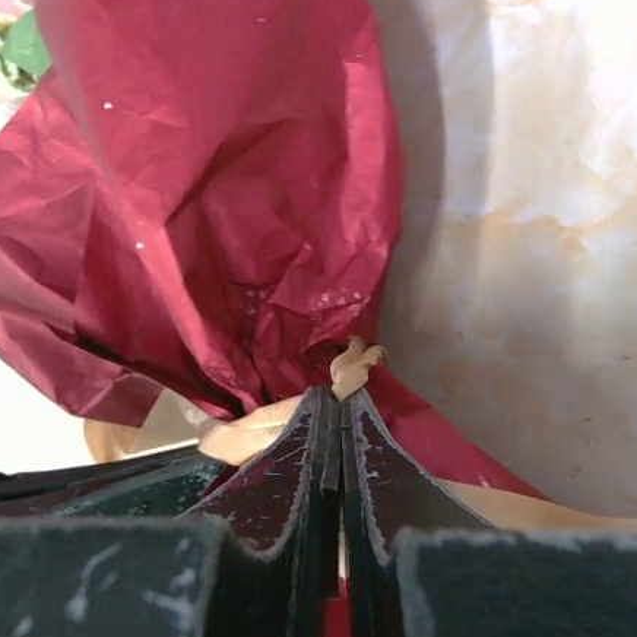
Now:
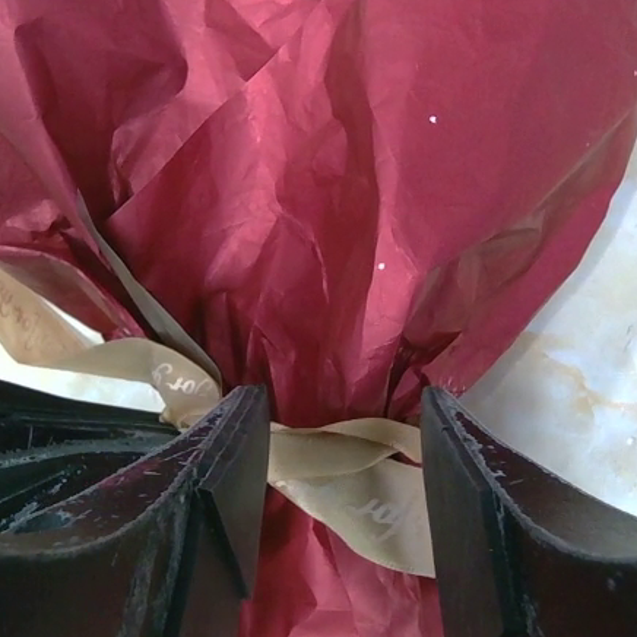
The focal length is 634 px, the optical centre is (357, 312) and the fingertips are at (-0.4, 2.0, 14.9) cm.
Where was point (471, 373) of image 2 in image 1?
[354, 279]
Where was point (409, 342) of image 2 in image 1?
[252, 284]
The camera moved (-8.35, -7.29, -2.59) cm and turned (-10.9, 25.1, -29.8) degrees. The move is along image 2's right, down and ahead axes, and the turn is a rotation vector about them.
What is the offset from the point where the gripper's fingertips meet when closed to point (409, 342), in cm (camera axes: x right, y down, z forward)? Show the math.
In image 1: (252, 284)
Lens distortion: small
With the camera's turn undone = (252, 284) rotated by (10.9, -25.1, 29.8) degrees = (-3, 5)
Parallax in x = -3 - 409 = -412 px
Pixels from centre = -3 - 357 = -360 px
Depth = (focal length * move right - pixels from centre * move ahead) / parallax = (634 * (-8.35) - (-360) * (-2.59)) / (-412) = (-5293.9 - 932.4) / (-412) = -6226.3 / (-412) = 15.1 cm
Right of the camera = (x - centre x) * depth / focal length = (409 - 357) * 15.1 / 634 = 1.2 cm
Down from the camera = (y - centre y) * depth / focal length = (342 - 312) * 15.1 / 634 = 0.7 cm
From the fingertips = (right, down, depth) - fingertips = (1.2, 0.7, 15.1) - (-0.4, 2.0, 14.9) = (1.6, -1.3, 0.2) cm
Between the fingers? maybe
